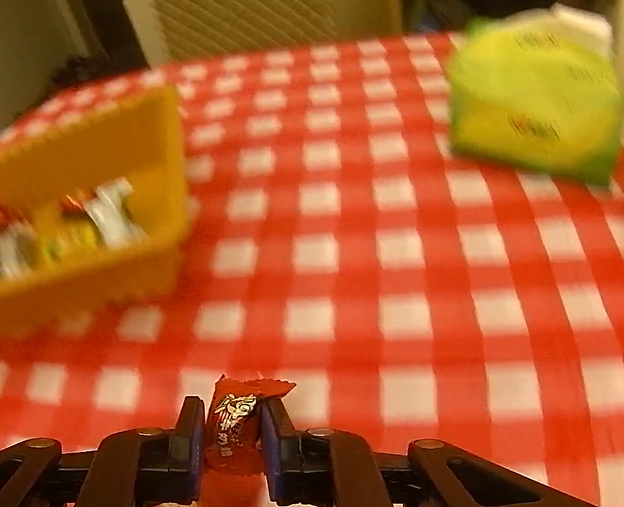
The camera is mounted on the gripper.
How far is point x=261, y=418 from me, looking through this camera? Reply in plain English.
Somewhere near 12.0 cm.
In the actual world, point x=579, y=301 is how far from point x=557, y=21? Reply in plain English.
The distance is about 19.0 cm.
Guess how far point x=63, y=220 is from the lens. Reply in plain English.
The depth is 40.3 cm.
Depth reading at point x=579, y=301? Reply in plain English.
It's 26.4 cm away.
Which of point x=295, y=483 or point x=557, y=21 is the shorter distance from the camera? Reply in plain English.
Looks like point x=295, y=483.
